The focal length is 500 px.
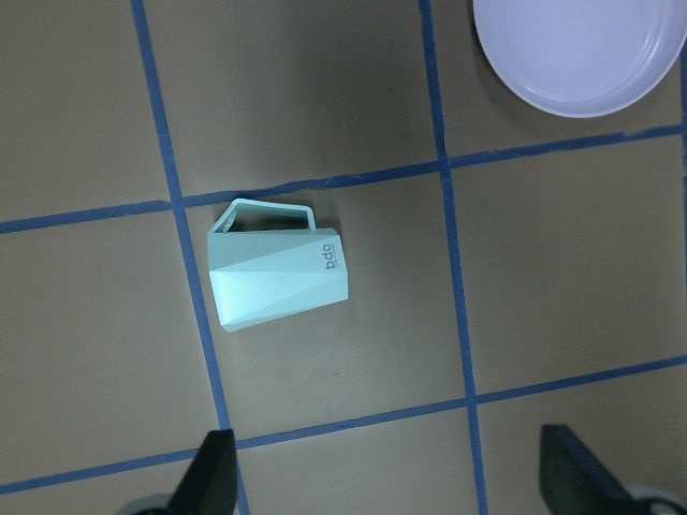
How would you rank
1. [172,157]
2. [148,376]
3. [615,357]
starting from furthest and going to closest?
[615,357]
[148,376]
[172,157]

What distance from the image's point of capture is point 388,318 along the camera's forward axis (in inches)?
18.80

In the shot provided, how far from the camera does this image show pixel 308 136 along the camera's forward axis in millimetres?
439

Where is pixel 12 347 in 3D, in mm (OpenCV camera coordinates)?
(-300, 81, 441)

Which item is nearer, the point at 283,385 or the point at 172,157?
the point at 172,157

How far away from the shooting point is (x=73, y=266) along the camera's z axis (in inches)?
17.13

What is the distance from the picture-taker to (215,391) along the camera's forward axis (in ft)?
1.541

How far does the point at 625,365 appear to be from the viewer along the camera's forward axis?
0.516 m

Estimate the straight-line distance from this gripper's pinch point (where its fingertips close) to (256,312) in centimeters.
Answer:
24.1

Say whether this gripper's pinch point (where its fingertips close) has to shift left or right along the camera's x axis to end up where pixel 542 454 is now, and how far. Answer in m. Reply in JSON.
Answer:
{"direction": "right", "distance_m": 0.045}

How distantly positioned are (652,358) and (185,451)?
0.483 m

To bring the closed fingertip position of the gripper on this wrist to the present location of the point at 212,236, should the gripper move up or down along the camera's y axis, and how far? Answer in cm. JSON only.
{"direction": "up", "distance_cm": 7.5}

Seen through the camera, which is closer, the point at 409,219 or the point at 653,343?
the point at 409,219

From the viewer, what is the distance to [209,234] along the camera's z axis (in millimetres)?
400

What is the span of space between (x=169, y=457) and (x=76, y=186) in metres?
0.266

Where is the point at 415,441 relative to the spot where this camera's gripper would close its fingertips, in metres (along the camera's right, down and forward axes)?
(0.057, 0.129, 0.343)

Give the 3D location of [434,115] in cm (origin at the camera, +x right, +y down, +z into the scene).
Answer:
(7.8, -12.8, 44.8)

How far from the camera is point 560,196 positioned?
0.476m

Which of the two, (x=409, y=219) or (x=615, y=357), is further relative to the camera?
(x=615, y=357)

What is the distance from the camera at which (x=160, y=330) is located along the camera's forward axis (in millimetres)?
454

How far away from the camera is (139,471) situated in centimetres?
47.5

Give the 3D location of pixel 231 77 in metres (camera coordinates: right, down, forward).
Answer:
(-0.100, -0.153, 0.423)

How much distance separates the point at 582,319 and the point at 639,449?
169 millimetres

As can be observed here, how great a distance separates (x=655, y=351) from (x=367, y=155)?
365 mm

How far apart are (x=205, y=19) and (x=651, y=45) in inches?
15.58

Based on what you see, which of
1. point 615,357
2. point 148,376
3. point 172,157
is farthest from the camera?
point 615,357

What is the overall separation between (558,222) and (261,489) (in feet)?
1.289
